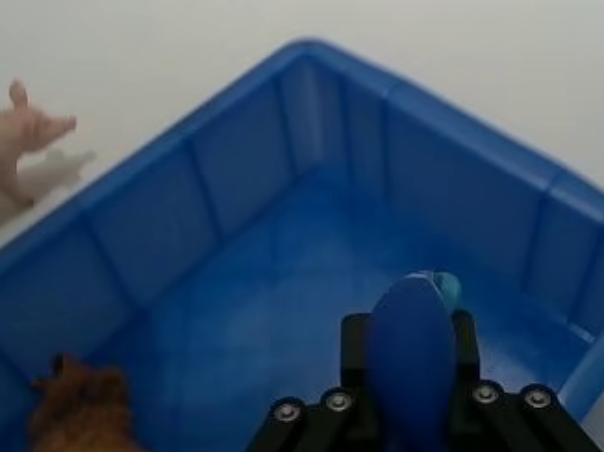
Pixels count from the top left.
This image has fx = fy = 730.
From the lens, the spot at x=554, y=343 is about 29.4 centimetres away.
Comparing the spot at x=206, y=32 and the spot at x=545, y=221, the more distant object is the spot at x=206, y=32.
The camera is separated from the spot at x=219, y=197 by 32.2 centimetres.
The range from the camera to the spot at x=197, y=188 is 30.8 centimetres.
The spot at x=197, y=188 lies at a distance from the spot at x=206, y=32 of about 16.8 centimetres.
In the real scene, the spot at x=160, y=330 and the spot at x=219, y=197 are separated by 6.0 centimetres, point to point.
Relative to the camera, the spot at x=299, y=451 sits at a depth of 14.5 centimetres.
